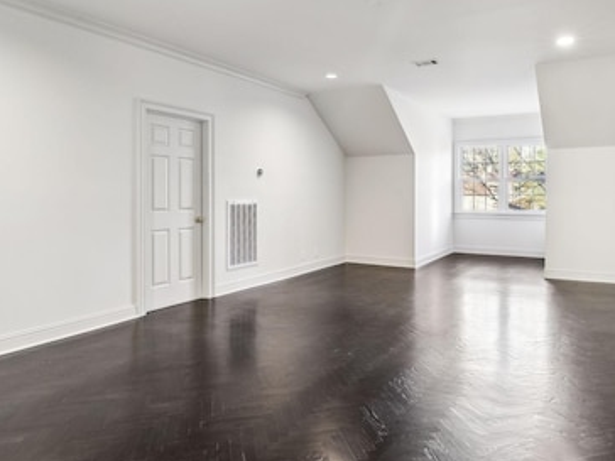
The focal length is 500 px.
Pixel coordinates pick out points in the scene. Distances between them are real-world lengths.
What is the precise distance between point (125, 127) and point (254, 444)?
3.34 m

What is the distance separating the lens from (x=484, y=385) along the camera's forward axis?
3080mm

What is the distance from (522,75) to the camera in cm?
583

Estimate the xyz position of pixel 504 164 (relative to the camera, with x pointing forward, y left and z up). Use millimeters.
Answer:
(9002, -3717, 1249)

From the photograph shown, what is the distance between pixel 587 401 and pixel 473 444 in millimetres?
919

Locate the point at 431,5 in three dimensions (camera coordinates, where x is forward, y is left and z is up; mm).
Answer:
(3771, -994, 1793)

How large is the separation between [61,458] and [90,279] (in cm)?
232

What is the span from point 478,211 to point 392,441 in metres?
7.52

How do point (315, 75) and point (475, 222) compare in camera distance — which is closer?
point (315, 75)

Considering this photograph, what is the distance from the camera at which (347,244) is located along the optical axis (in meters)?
8.39

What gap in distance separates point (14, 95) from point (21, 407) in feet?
7.53

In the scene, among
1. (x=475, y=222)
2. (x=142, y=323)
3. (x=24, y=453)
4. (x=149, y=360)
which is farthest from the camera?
(x=475, y=222)

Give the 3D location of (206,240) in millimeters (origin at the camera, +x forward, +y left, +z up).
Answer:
(5742, 1109, -95)

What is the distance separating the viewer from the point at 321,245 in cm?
781

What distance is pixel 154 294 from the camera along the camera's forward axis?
528 cm

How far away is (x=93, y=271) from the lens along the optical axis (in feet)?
15.1

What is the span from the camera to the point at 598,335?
13.3 ft

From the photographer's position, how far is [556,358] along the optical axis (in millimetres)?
3519

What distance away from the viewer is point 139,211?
193 inches

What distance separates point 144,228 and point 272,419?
2.85 m

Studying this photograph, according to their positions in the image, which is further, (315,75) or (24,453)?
(315,75)

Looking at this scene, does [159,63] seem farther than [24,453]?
Yes

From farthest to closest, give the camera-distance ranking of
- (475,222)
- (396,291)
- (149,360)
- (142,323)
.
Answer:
(475,222), (396,291), (142,323), (149,360)
